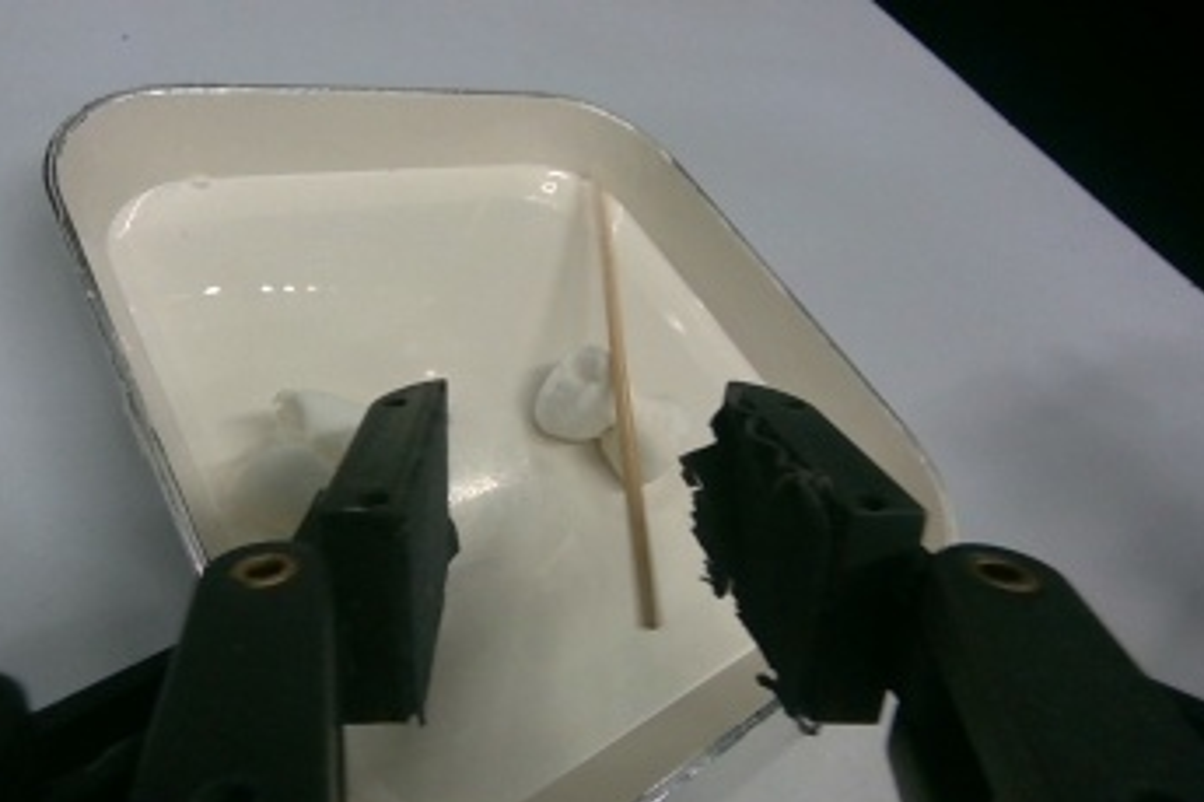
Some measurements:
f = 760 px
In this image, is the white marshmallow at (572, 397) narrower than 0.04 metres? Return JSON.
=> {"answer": true}
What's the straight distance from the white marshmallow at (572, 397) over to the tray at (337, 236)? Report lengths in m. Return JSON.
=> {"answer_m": 0.064}
